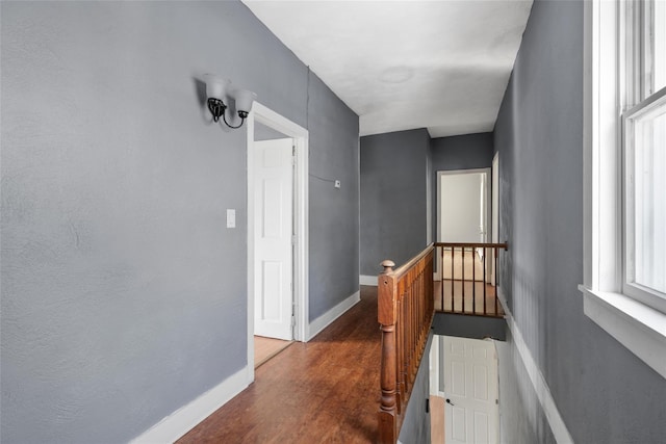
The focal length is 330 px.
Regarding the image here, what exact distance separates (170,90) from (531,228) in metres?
2.63

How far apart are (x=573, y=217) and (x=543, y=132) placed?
83 cm

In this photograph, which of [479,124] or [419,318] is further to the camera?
[479,124]

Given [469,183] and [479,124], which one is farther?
[469,183]

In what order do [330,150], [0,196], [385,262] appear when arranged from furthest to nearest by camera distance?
[330,150] > [385,262] > [0,196]

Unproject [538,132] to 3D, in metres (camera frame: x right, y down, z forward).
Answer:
(1.43, -0.62, 2.28)

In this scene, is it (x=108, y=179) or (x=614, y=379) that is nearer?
(x=614, y=379)

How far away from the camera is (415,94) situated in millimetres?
3930

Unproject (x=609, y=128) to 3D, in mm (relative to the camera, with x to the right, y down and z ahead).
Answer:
(1054, -357, 1251)

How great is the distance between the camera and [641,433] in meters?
0.97

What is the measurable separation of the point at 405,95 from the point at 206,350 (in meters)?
3.46

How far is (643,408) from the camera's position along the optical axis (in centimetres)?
96

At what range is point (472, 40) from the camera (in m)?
2.76

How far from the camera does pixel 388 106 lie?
4.33 m

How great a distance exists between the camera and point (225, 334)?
2125 millimetres

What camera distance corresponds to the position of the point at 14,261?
113cm

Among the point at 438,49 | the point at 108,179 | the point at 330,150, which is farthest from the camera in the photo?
the point at 330,150

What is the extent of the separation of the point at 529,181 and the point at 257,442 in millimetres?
2630

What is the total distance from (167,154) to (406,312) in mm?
1753

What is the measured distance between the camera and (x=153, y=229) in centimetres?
164

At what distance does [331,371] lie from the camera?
2.52 m

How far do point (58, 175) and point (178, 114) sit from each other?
706mm

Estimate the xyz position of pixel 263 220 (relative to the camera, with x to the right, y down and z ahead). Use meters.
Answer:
(-0.70, -0.01, 3.33)
